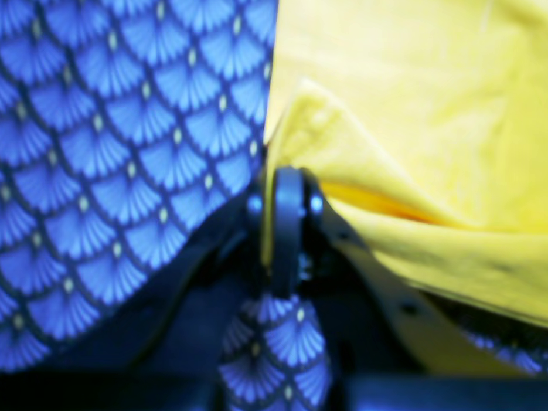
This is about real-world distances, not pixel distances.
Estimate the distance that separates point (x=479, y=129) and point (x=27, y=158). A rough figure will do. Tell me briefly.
Approximately 23 cm.
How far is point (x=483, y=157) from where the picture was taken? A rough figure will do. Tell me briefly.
17 cm, roughly.
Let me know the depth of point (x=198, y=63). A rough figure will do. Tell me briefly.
The camera is 16 cm from point (x=198, y=63).
